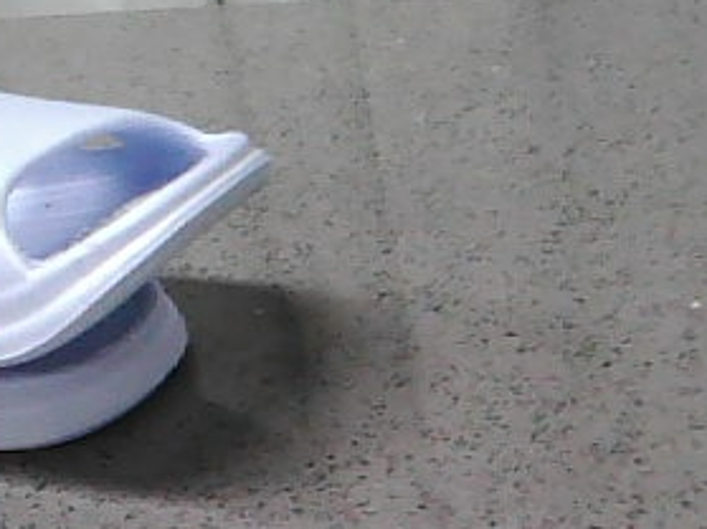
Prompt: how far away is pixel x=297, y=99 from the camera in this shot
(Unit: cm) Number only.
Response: 53.5

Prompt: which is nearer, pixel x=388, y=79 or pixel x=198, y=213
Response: pixel x=198, y=213

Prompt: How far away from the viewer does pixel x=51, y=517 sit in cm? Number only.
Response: 32.6

